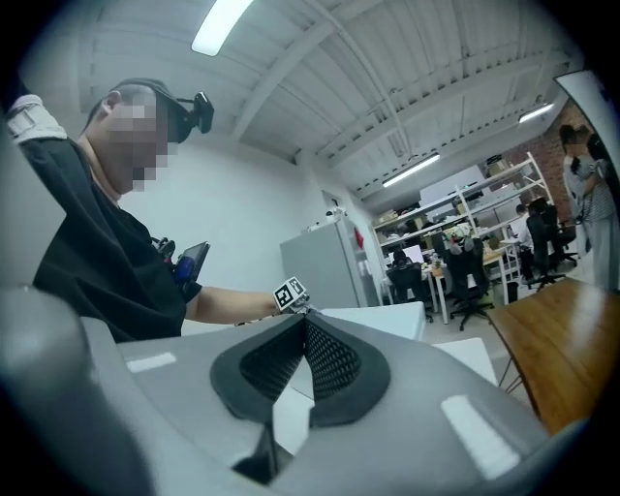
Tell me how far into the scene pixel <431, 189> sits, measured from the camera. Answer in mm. I'd say 3467 millimetres.
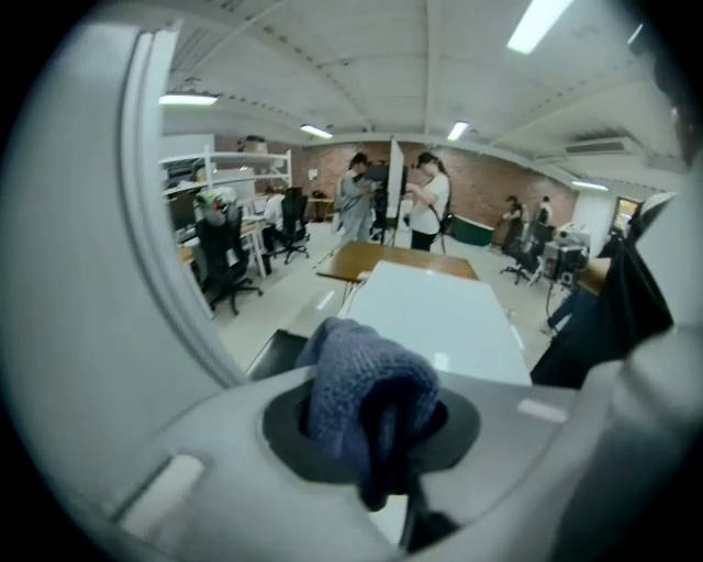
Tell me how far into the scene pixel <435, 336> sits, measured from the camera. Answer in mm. I'd say 210 millimetres.
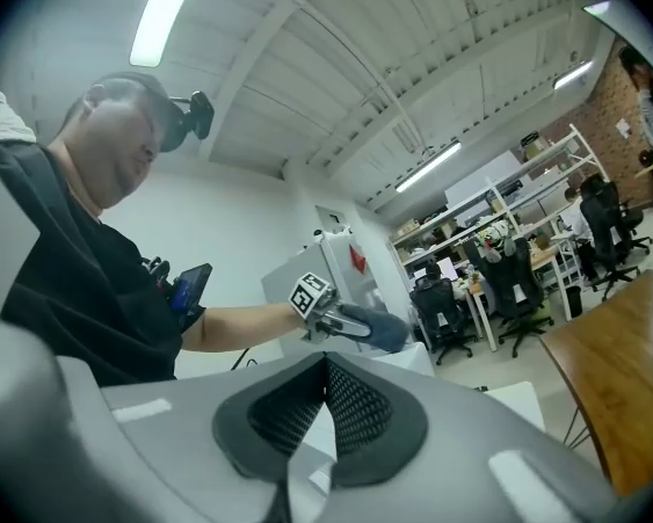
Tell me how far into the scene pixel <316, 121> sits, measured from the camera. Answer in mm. I'd say 1507 millimetres.
